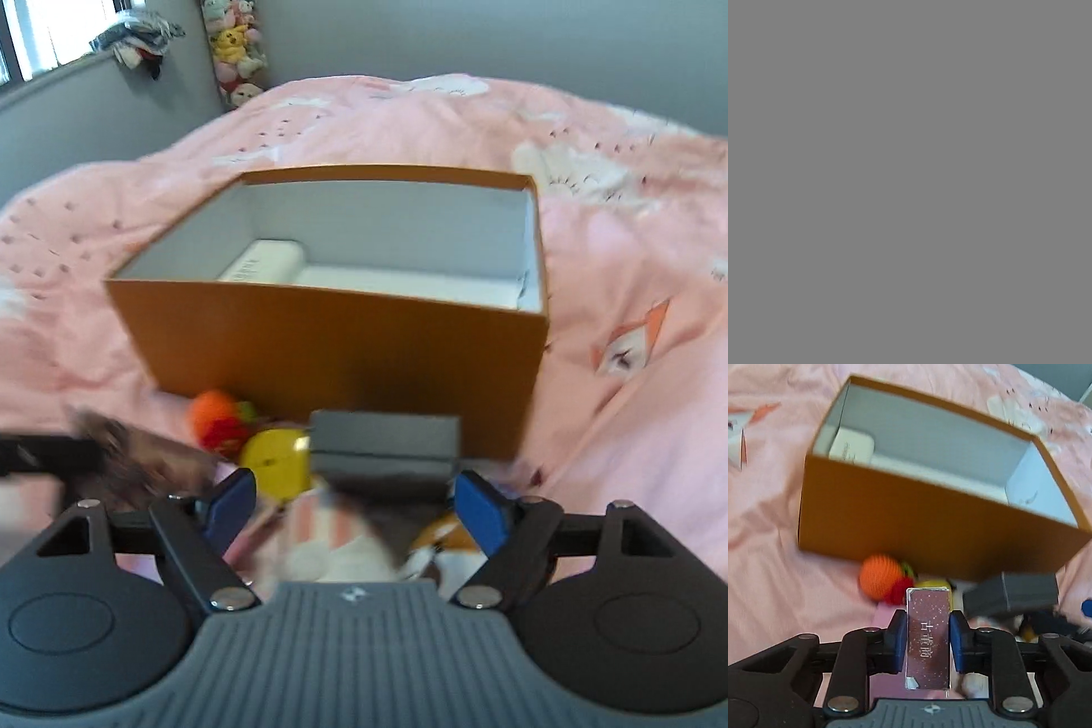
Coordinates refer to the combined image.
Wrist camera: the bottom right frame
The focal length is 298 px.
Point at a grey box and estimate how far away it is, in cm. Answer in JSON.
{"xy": [1009, 594], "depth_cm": 26.1}
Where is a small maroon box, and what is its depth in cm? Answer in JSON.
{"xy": [928, 639], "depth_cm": 14.3}
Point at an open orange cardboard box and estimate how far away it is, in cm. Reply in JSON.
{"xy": [941, 518], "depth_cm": 26.0}
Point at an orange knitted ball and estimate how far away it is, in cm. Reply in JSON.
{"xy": [876, 579], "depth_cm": 26.7}
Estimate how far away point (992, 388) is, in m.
0.610
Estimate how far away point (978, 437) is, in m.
0.428
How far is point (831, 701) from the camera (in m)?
0.059
